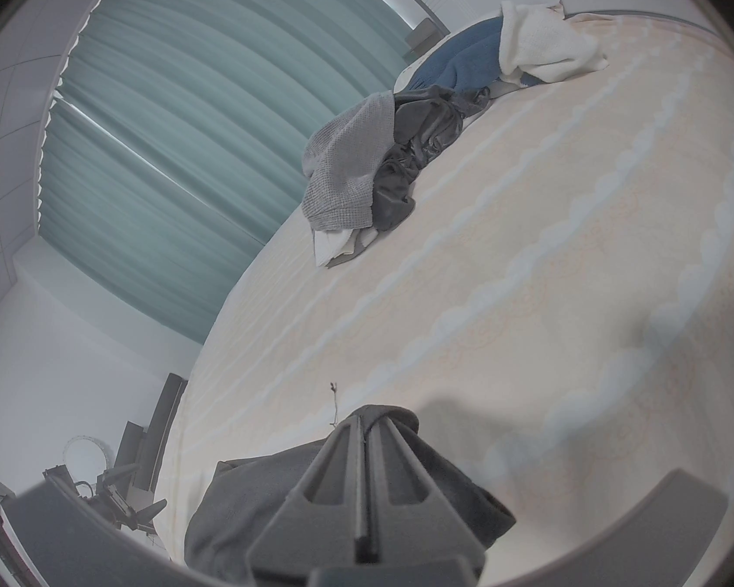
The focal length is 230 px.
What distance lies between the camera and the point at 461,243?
0.162 meters

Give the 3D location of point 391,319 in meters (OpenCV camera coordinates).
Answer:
(0.019, 0.020, 0.172)

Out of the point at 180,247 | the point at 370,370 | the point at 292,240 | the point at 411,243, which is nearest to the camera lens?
the point at 370,370

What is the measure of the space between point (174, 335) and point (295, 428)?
2.795 meters

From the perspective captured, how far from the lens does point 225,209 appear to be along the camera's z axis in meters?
1.371

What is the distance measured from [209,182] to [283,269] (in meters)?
1.304

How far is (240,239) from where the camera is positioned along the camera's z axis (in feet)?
5.055

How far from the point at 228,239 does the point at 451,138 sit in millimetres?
1719

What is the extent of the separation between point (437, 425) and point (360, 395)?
0.064 meters

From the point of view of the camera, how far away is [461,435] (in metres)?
0.092

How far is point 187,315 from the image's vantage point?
6.293ft

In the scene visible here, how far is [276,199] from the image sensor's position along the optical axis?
55.21 inches

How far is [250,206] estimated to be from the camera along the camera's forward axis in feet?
4.593

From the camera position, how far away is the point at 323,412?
16.6 cm

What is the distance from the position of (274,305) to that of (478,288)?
38.0 centimetres

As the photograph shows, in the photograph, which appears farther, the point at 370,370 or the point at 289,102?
the point at 289,102

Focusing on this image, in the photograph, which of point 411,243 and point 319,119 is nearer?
point 411,243

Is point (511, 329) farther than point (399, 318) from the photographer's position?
No

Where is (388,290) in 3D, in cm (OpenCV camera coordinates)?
(1.9, -0.3, 19.3)

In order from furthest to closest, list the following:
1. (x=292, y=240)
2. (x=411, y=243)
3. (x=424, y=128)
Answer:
1. (x=292, y=240)
2. (x=424, y=128)
3. (x=411, y=243)

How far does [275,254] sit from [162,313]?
212.1 cm

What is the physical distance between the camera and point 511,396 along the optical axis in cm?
8.7

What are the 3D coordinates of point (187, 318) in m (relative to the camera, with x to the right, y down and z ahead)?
(-1.861, 0.249, 1.937)
